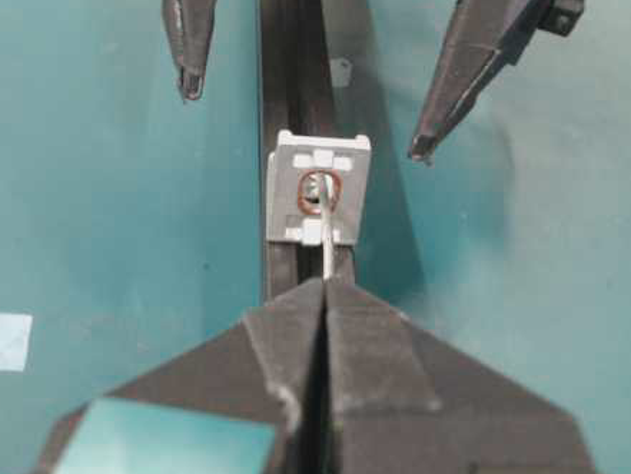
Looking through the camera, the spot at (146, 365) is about 0.228 m away.
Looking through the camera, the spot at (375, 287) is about 0.258 m away.
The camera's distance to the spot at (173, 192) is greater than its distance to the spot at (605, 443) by 0.051 m.
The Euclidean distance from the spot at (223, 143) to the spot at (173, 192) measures 0.029 m.
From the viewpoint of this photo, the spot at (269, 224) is 0.207 m away.
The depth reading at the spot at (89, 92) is 0.310 m.
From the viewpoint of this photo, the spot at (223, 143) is 0.297 m away.
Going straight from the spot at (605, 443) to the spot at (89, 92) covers 0.195 m.
